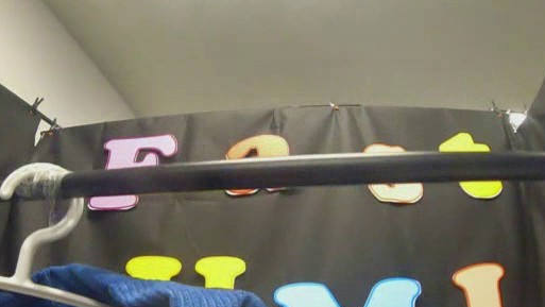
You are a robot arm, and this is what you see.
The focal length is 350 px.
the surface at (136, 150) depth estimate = 1.06 m.
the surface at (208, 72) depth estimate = 2.43 m.
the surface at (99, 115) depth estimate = 2.08 m.
